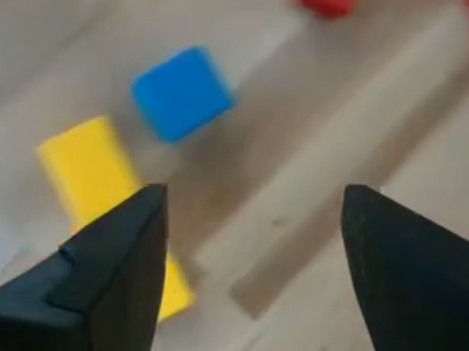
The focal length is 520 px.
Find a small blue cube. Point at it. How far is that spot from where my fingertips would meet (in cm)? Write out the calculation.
Where the fingertips would meet: pixel (264, 211), depth ≈ 11.0 cm
Small blue cube: pixel (182, 97), depth ≈ 21.5 cm
Ahead = object depth - fingertip depth = 21.5 - 11.0 = 10.5 cm
Right of the fingertips ≈ -2.4 cm
Down from the fingertips ≈ -2.9 cm
Straight-line distance = √(ahead² + right² + down²) = √(10.5² + (-2.4)² + (-2.9)²) = 11.2 cm
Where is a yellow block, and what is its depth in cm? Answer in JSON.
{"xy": [86, 161], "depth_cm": 22.4}
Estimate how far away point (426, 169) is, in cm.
27.0
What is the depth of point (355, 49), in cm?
26.4
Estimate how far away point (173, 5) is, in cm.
24.6
